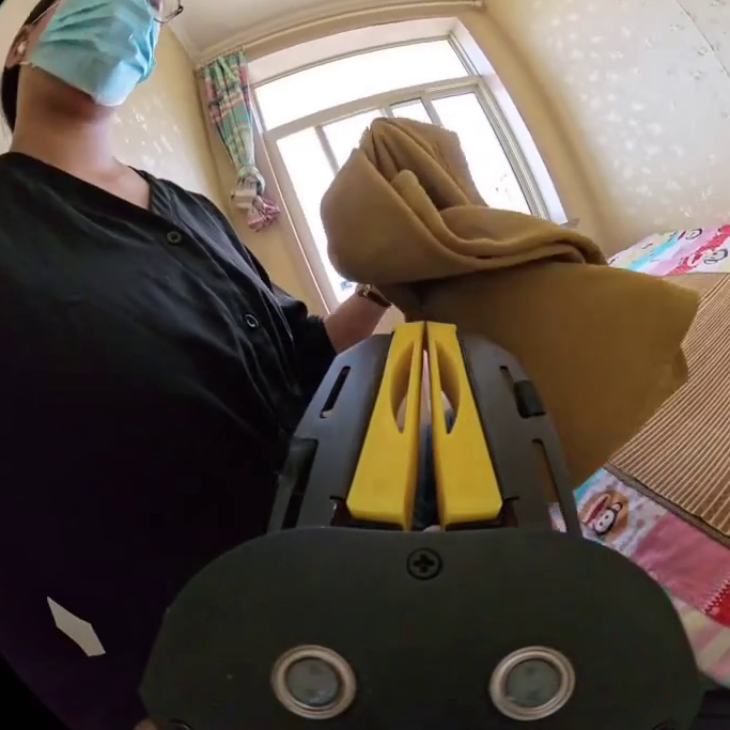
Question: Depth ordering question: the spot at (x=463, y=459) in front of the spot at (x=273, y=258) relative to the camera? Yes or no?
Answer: Yes.

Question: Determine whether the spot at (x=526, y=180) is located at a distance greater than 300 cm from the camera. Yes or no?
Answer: No.

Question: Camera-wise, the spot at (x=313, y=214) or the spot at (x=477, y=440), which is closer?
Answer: The spot at (x=477, y=440).

